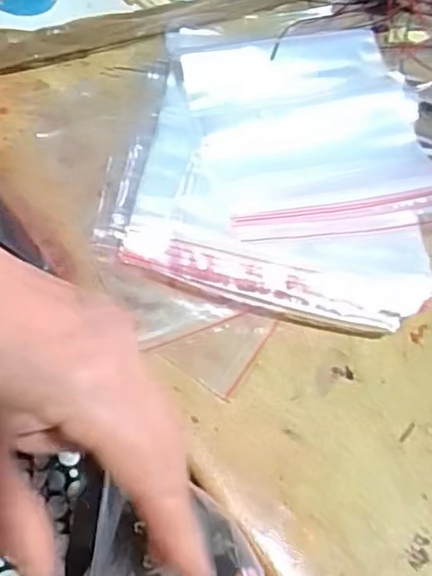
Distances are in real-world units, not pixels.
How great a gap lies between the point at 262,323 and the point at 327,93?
0.165 meters

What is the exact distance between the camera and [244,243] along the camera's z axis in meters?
0.314

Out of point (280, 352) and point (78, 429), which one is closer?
point (78, 429)

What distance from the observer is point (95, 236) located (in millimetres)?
319

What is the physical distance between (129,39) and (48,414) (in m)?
0.291

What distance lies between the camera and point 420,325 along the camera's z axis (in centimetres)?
33.5

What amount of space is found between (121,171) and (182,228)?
0.057 m

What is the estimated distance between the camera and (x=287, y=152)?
360 millimetres

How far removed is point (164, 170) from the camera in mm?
347

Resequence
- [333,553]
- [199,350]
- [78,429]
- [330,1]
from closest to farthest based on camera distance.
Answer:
[78,429] → [333,553] → [199,350] → [330,1]

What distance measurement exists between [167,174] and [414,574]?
0.746 feet

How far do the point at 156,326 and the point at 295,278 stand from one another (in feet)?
0.247

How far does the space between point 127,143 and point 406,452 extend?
0.224 m

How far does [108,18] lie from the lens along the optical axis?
367 millimetres

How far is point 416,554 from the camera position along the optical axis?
28.1cm

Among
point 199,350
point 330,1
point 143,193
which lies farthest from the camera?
point 330,1

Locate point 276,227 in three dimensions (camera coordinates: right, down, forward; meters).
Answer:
(0.032, -0.034, 0.324)

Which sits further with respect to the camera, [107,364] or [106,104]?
[106,104]

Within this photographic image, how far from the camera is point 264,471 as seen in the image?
28.4 cm

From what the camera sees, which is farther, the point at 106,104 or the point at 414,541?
the point at 106,104

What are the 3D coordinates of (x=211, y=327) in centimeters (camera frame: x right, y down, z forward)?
(-0.3, 2.0, 31.1)

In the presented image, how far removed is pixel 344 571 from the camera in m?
0.272

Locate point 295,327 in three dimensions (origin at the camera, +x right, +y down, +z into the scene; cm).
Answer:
(4.0, 2.0, 32.1)
